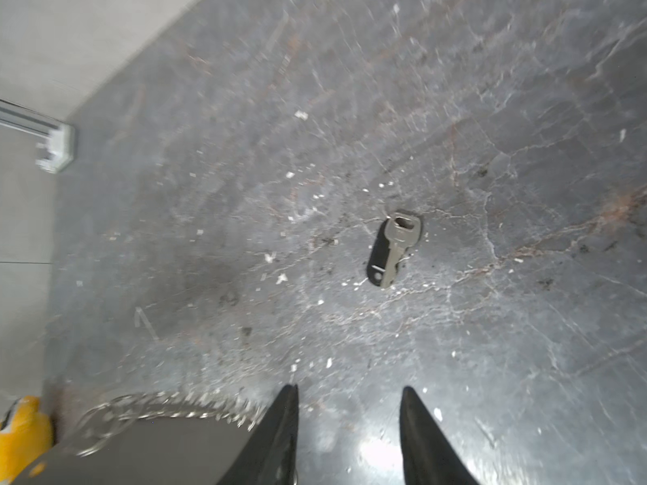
Operator: What forward advance puts the fingertips level with the keys? Round it. Reply in plain English.
Robot: Around 4 in to go.
Operator: Which way should I jog the tool to line it up with the keys, left or right? Reply in plain English.
Robot: Right, no doubt.
